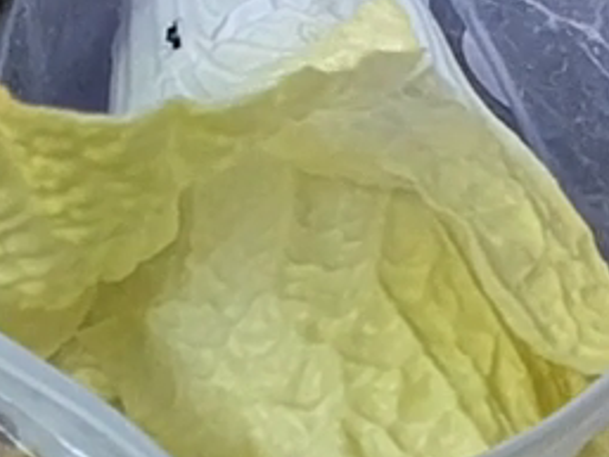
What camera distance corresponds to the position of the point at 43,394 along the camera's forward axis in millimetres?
85

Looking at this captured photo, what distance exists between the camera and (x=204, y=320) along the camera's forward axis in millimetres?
124

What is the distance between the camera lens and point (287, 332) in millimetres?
124

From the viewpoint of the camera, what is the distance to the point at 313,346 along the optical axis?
0.123m
